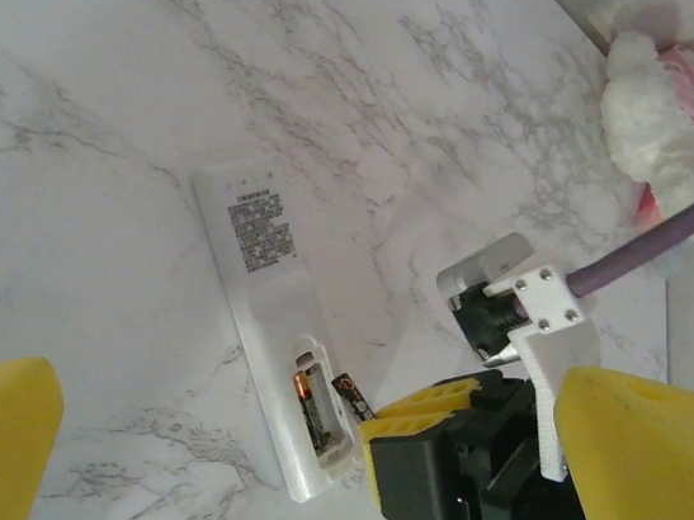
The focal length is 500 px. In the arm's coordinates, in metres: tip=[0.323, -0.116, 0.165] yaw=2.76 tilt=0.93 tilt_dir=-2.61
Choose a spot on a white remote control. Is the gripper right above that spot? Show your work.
White remote control: pixel (261, 277)
Spot straight below the gripper: (85, 347)
Error right in the image ≈ 0.076 m
Error up in the image ≈ 0.035 m
Image right, in the arm's axes = (cos(yaw), sin(yaw)) = (cos(2.76), sin(2.76)) = (-0.928, 0.372)
Image up, in the arm's axes = (-sin(yaw), cos(yaw)) = (-0.372, -0.928)
Move = error right · image right + error up · image up = 0.076 · (-0.928, 0.372) + 0.035 · (-0.372, -0.928) = (-0.084, -0.004) m
Goal = tip + move = (0.323, -0.116) + (-0.084, -0.004) = (0.239, -0.120) m
Length of the move = √((-0.084)² + (-0.004)²) = 0.084 m
Lined up (within 0.02 m)? 0.084 ≥ 0.02, so no
